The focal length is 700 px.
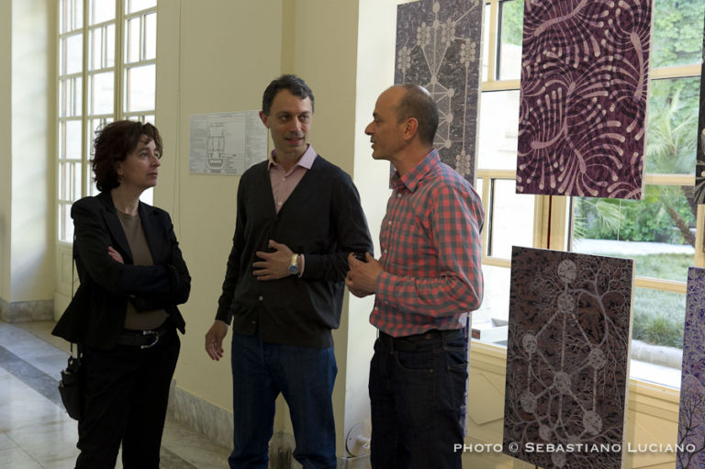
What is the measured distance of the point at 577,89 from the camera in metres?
2.44

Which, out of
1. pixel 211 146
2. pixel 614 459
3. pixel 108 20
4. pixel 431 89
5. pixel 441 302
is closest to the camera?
pixel 441 302

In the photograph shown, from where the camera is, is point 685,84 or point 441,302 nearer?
point 441,302

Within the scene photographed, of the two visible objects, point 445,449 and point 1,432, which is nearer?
point 445,449

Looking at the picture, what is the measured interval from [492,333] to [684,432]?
1.09m

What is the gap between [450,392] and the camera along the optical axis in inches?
84.0

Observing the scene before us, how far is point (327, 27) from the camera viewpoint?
11.7 feet

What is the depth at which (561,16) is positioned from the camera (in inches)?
97.8

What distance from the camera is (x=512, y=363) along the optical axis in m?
2.72

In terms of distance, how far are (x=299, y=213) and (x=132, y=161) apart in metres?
0.68

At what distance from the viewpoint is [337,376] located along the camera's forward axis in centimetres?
354

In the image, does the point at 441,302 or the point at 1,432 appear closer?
the point at 441,302

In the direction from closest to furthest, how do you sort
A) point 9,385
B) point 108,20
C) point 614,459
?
point 614,459 → point 9,385 → point 108,20

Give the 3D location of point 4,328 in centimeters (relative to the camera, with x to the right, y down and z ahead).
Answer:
(-362, 97, 724)

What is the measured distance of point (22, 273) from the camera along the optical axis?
7.55 meters

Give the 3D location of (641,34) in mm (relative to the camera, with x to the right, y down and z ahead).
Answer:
(940, -651, 2271)

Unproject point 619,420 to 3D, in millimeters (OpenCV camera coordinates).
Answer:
(921, 644, 2410)

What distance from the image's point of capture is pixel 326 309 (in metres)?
2.71

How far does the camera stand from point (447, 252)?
203 cm

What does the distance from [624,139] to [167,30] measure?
337 cm

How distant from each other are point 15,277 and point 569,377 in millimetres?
6640

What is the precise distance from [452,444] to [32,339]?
227 inches

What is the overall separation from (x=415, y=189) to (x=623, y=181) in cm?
72
